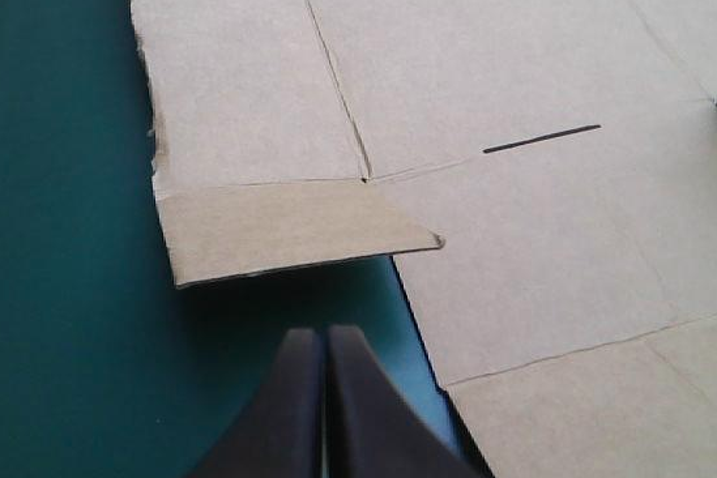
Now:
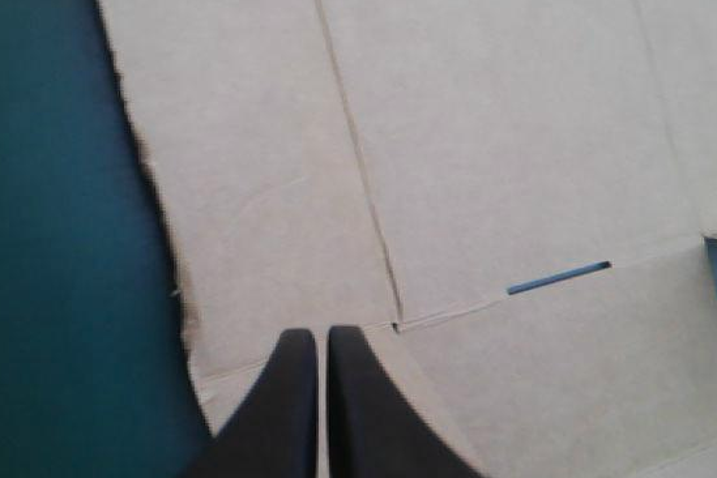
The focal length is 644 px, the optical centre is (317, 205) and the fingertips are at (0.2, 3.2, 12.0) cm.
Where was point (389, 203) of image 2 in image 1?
[358, 92]
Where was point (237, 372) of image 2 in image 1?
[196, 188]
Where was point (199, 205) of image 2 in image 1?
[178, 76]
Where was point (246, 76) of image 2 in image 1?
[231, 7]
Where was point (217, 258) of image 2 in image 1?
[189, 111]
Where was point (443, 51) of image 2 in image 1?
out of view
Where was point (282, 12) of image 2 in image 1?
out of view
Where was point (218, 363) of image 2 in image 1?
[180, 181]
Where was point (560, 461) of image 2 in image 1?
[572, 302]
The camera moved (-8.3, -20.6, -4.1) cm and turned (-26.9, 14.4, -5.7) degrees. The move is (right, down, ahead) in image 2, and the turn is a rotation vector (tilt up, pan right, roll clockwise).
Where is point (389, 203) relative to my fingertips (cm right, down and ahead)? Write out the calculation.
Same point in image 1: (358, 92)
Lens distortion: small
Without the rotation = (358, 92) rotated by (26.9, -14.4, 5.7) degrees = (214, -287)
Shift in y = -287 − 203 = -490 px
Pixels from centre = -287 − 205 = -492 px
Depth = (focal length × move down − pixels from centre × move ahead) / shift = (644 × (-20.6) − (-492) × (-4.1)) / (-490) = (-13266.4 − 2017.2) / (-490) = -15283.6 / (-490) = 31.2 cm
Right of the camera = (x − centre x) × depth / focal length = (389 − 317) × 31.2 / 644 = 3.5 cm
Down from the camera = (y − centre y) × depth / focal length = (203 − 205) × 31.2 / 644 = -0.1 cm
Offset = (right, down, depth) − fingertips = (3.5, -0.1, 31.2) − (0.2, 3.2, 12.0) = (3.3, -3.3, 19.2) cm
Between the fingers? no
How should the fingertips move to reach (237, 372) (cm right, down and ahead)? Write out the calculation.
Same point in image 1: (196, 188)
Lens distortion: small
Without the rotation = (196, 188) rotated by (26.9, -14.4, 5.7) degrees = (1, -189)
Shift in y = -189 − 372 = -561 px
Pixels from centre = -189 − 205 = -394 px
Depth = (focal length × move down − pixels from centre × move ahead) / shift = (644 × (-20.6) − (-394) × (-4.1)) / (-561) = (-13266.4 − 1615.4) / (-561) = -14881.8 / (-561) = 26.5 cm
Right of the camera = (x − centre x) × depth / focal length = (237 − 317) × 26.5 / 644 = -3.3 cm
Down from the camera = (y − centre y) × depth / focal length = (372 − 205) × 26.5 / 644 = 6.9 cm
Offset = (right, down, depth) − fingertips = (-3.3, 6.9, 26.5) − (0.2, 3.2, 12.0) = (-3.5, 3.7, 14.5) cm
Between the fingers? no
